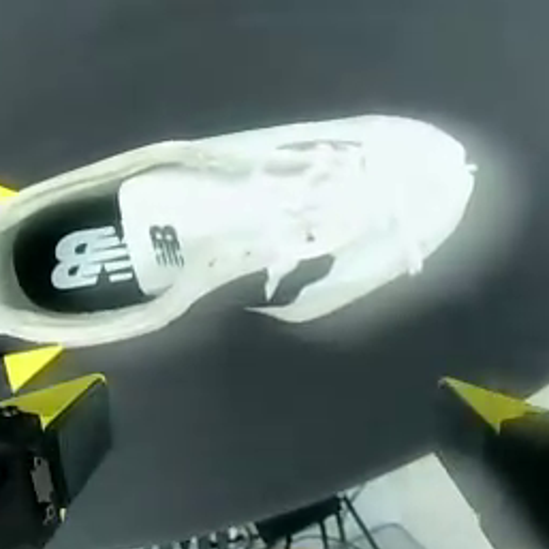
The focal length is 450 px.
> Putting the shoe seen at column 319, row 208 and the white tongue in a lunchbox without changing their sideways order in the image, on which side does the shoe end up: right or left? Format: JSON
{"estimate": "right"}
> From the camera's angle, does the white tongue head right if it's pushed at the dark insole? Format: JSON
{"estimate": "no"}
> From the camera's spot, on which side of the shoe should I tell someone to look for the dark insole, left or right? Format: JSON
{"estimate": "left"}
